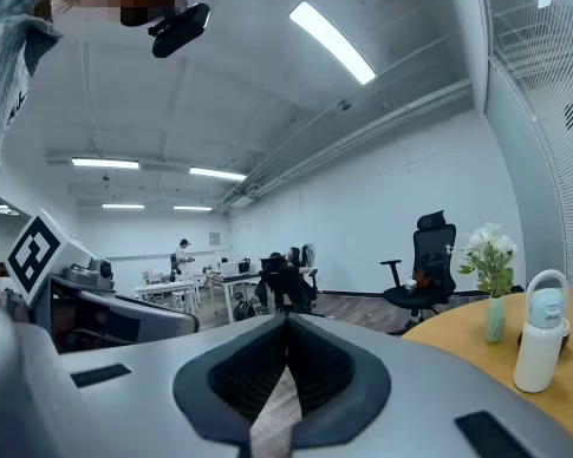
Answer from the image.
**Question:** Hey, which is nearer the camera, the spot at 282,154 or the spot at 200,207?
**Answer:** The spot at 282,154.

**Question:** Tell me the distance from the camera to the spot at 355,117. No need to be exact.
**Answer:** About 2.8 m.

**Question:** What's the depth to the spot at 351,233? No need to be exact.
**Answer:** About 3.2 m.

**Question:** depth check: the spot at 431,202 vs the spot at 163,156, which is farther
**Answer:** The spot at 163,156.

**Question:** Report the depth value at the spot at 312,302. No need to be exact.
**Answer:** About 2.4 m.

**Question:** Could you work out the distance between the spot at 355,117 and the spot at 200,207? No need to be exact.
**Answer:** About 5.1 m.

**Question:** how far between the spot at 163,156 and the spot at 351,233
No need to be exact.
**Answer:** About 4.3 m.

